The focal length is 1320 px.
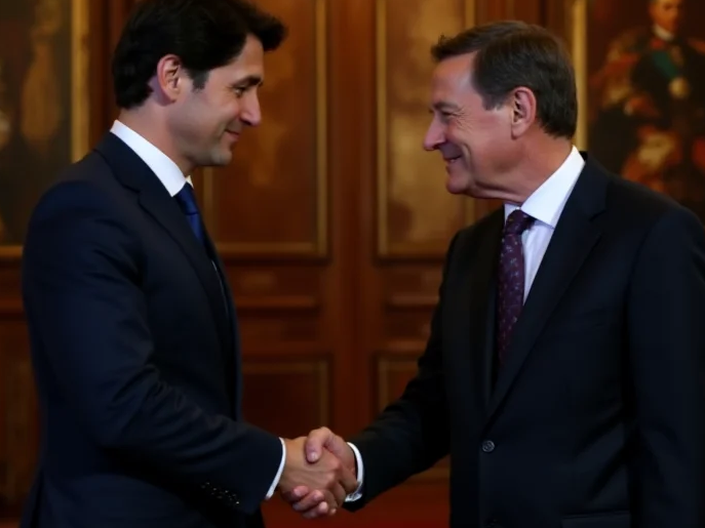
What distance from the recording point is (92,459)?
2408 mm

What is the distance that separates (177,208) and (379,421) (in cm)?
82

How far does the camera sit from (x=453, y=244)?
2.94 metres

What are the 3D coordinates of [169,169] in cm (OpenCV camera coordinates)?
(-36, -19, 261)

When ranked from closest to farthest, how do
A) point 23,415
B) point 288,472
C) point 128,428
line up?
point 128,428 < point 288,472 < point 23,415

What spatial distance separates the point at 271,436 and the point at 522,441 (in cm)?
49

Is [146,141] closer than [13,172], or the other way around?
[146,141]

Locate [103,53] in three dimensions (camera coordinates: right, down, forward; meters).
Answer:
(-1.23, -1.04, 6.49)

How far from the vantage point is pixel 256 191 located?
21.6ft

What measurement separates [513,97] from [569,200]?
0.25 metres

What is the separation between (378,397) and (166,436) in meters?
4.29

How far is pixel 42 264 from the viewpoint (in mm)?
2374

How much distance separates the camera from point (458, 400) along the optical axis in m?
2.63

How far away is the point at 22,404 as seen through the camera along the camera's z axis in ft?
20.9

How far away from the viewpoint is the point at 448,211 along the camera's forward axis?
6.66m

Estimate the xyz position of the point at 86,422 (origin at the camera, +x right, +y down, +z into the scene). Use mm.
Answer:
(-473, 283, 2353)

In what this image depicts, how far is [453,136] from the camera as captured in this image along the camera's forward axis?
278 centimetres

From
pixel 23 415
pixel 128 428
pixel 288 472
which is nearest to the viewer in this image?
pixel 128 428

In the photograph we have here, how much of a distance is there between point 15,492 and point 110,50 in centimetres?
220

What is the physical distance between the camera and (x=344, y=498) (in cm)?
297

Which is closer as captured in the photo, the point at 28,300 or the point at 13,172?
the point at 28,300

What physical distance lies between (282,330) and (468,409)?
13.4 feet

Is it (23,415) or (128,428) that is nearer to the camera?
(128,428)
